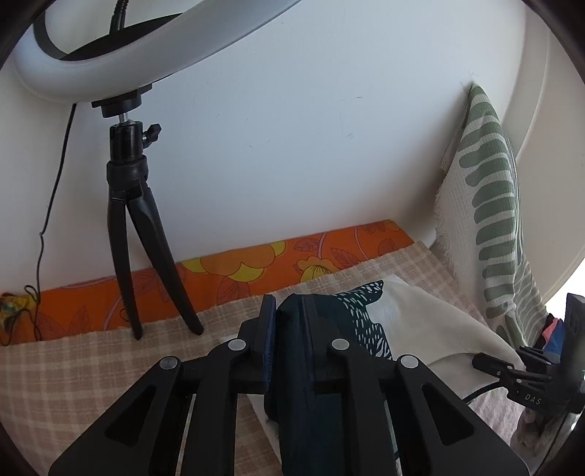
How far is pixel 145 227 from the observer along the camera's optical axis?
13.7 centimetres

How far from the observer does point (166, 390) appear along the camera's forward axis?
0.052 meters

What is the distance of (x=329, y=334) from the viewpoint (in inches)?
3.42

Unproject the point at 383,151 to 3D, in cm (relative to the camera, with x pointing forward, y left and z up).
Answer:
(31.4, -15.1, 14.5)

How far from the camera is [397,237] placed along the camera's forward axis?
451 mm

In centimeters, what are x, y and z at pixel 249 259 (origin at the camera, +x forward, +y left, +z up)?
(31.4, 5.5, -2.3)

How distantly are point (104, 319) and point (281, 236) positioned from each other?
280mm

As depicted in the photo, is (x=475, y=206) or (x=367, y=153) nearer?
(x=367, y=153)

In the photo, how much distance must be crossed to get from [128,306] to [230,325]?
11.0cm

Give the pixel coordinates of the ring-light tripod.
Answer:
[150, 227]

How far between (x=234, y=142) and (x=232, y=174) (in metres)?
0.038

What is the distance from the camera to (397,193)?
0.424m

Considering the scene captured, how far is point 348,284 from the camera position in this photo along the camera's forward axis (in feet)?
1.020

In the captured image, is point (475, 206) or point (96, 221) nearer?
point (96, 221)

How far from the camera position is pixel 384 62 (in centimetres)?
19.3

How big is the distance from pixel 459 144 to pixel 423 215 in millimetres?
225

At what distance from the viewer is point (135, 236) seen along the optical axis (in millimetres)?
218

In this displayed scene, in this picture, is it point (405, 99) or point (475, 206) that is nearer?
point (405, 99)
